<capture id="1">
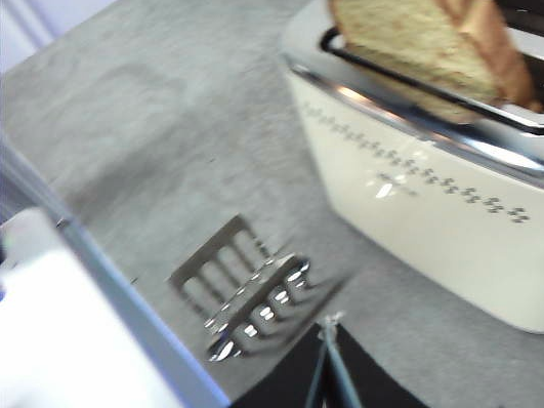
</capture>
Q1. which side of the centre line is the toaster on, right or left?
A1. Right.

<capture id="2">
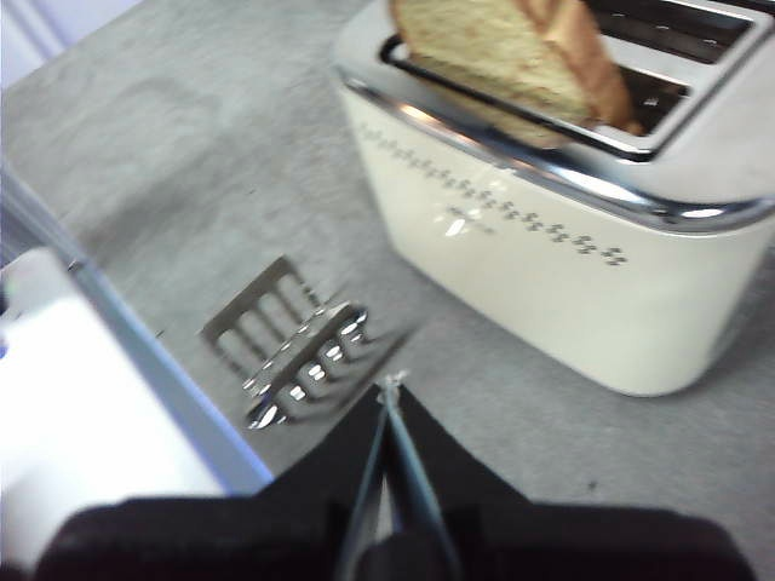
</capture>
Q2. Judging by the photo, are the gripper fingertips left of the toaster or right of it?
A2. Left.

